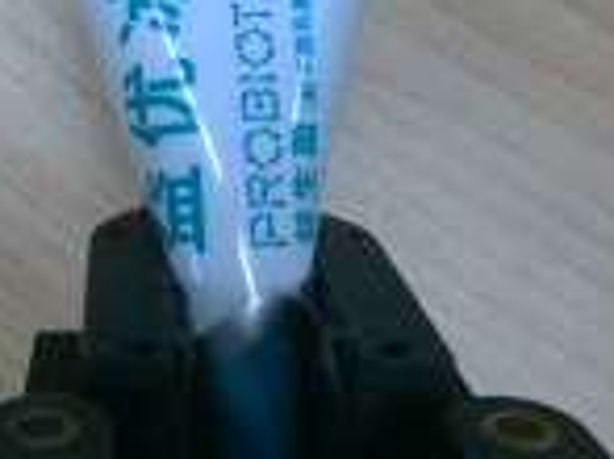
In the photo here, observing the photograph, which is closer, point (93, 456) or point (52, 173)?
point (93, 456)

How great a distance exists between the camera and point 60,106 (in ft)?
0.45

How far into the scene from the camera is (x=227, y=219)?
85mm

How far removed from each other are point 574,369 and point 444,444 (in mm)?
81

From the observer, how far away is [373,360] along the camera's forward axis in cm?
7.7

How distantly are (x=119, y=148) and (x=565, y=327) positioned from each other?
0.245ft

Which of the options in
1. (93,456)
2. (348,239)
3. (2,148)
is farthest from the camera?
(2,148)

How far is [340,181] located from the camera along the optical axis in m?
0.14

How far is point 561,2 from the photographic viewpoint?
0.495ft

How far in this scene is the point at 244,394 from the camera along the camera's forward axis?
0.09 metres

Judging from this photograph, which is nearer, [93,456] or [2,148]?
[93,456]

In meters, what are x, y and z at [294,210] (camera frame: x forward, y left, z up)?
(0.087, 0.002, 0.002)

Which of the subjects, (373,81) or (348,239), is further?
(373,81)

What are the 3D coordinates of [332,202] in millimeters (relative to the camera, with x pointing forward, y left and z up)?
(144, -3, 4)

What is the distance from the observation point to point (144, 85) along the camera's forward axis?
81 millimetres

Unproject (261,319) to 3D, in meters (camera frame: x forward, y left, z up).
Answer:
(0.088, 0.005, -0.009)

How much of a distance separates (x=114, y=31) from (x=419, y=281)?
0.259 ft

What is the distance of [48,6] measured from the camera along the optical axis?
138 mm

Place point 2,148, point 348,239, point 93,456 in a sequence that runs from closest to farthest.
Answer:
point 93,456 → point 348,239 → point 2,148

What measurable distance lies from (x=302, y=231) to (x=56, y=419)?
0.099 ft

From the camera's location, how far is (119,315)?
0.08 metres

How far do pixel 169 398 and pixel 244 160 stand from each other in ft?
0.07
